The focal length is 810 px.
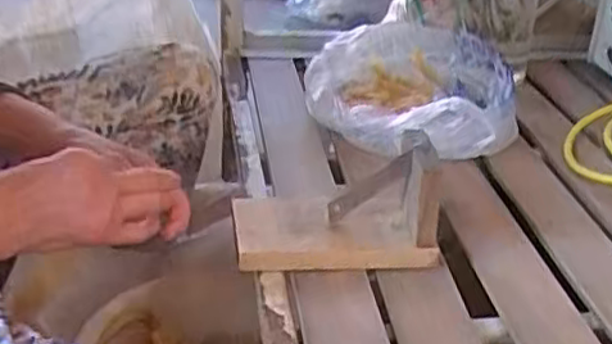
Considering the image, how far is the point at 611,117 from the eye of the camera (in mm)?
875

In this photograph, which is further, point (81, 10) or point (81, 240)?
point (81, 10)

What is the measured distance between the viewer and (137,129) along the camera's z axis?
0.813 metres

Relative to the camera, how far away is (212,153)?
0.987 meters

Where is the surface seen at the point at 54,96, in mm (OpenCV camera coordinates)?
(-239, -71, 790)

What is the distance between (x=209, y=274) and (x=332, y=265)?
0.201m

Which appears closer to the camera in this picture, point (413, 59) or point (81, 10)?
point (413, 59)

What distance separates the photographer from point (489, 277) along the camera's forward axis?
25.23 inches

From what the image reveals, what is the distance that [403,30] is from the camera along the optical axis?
1073 mm

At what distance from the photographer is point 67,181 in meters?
0.563

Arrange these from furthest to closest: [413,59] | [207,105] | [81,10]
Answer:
[81,10], [413,59], [207,105]

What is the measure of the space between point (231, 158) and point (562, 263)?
19.98 inches

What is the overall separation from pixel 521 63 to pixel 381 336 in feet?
2.158

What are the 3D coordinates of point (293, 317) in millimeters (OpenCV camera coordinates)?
(-9, 105, 577)

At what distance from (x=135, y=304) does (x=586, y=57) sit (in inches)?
27.60

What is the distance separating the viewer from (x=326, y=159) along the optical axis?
837 millimetres

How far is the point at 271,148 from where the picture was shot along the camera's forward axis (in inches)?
33.46

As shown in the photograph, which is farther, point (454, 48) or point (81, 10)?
point (81, 10)

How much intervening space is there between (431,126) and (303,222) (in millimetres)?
190

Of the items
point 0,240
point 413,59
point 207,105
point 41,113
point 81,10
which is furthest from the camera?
point 81,10

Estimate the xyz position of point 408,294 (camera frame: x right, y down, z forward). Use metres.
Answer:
(0.078, 0.093, 0.607)

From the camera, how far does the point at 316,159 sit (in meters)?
0.839

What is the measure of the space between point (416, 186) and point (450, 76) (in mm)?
378
